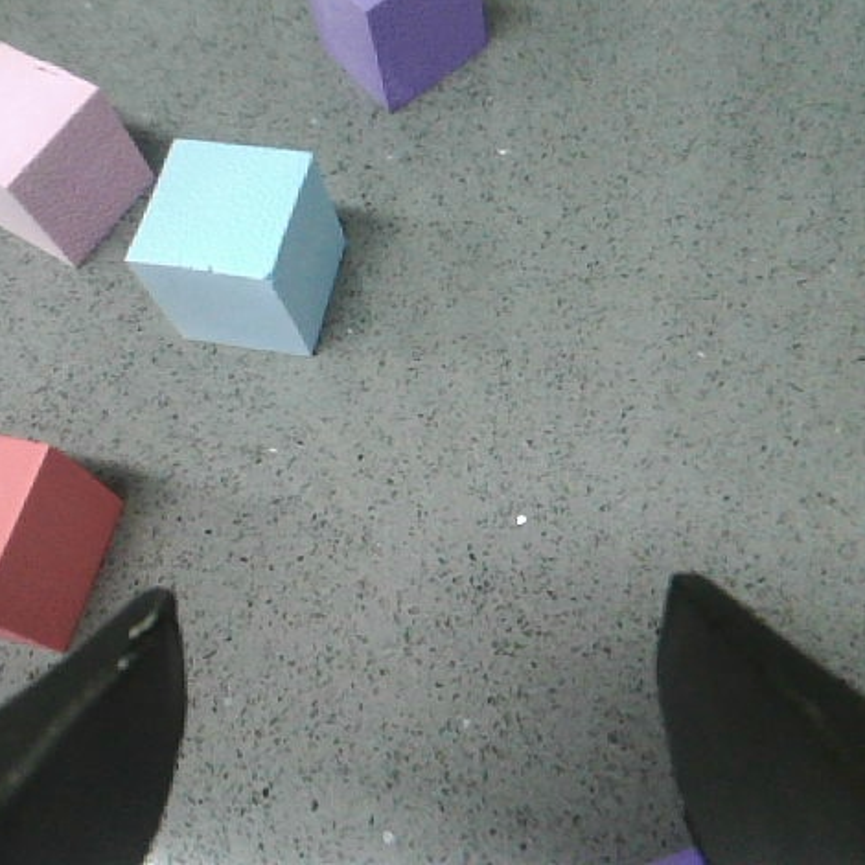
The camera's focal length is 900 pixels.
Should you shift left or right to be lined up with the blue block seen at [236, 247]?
Left.

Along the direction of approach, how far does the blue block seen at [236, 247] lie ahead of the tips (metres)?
0.238 m.

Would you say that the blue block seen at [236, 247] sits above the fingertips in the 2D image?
Yes.

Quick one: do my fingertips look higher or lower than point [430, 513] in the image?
Lower.

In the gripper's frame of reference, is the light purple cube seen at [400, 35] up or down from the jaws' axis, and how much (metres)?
0.081 m up.

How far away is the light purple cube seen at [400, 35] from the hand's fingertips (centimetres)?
34.8 cm.

